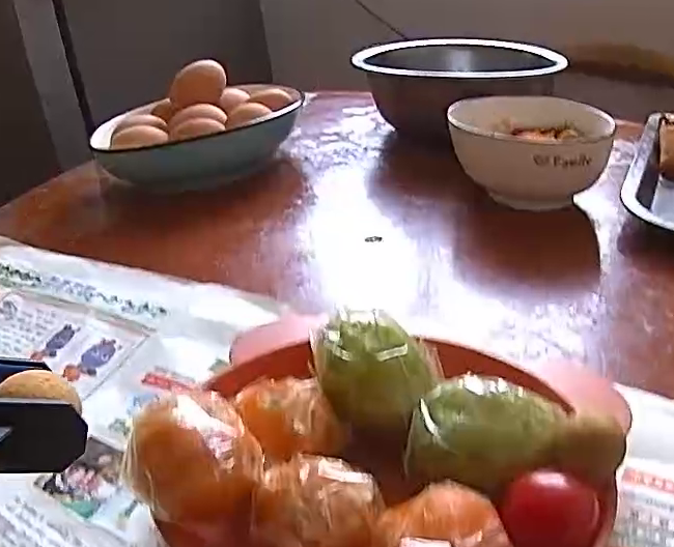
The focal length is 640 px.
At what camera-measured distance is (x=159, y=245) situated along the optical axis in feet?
1.403

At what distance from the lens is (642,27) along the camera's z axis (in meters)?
1.062

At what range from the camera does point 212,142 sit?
1.535ft

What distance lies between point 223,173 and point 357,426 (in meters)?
0.326

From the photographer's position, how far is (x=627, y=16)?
3.490ft

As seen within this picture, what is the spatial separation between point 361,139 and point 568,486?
0.454 meters

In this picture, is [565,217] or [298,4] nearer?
[565,217]

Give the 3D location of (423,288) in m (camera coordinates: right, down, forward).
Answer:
(0.046, 0.007, 0.340)

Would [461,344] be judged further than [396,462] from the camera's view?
Yes

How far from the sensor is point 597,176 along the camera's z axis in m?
0.394

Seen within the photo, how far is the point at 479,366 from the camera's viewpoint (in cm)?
24.2

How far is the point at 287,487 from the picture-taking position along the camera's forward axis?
0.181m

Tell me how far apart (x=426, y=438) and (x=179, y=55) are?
104.8 cm

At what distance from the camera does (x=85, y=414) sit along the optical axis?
276mm

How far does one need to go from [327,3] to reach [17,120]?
685mm

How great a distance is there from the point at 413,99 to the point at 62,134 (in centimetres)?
58.9

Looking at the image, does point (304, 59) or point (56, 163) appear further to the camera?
point (304, 59)

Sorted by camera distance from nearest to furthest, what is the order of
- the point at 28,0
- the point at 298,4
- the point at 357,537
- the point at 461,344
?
the point at 357,537
the point at 461,344
the point at 28,0
the point at 298,4

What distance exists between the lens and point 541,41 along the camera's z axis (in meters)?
1.161

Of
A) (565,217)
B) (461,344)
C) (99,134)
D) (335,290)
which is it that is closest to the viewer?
(461,344)

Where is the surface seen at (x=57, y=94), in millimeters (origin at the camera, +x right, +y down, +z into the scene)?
(-398, -284, 855)

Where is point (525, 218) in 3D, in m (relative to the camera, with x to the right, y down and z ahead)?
(0.123, -0.041, 0.409)

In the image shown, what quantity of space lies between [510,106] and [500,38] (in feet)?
2.725
